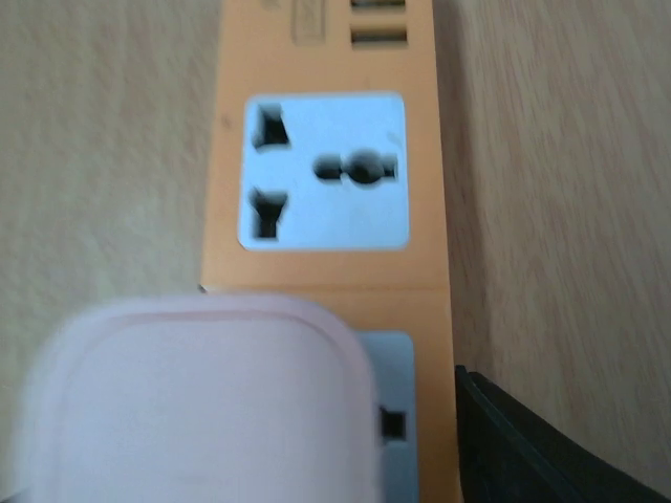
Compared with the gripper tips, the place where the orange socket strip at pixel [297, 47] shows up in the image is higher.
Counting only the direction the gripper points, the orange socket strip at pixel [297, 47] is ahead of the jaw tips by 3.0 centimeters.
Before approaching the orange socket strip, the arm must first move 0.9 centimeters left and 7.2 centimeters up.
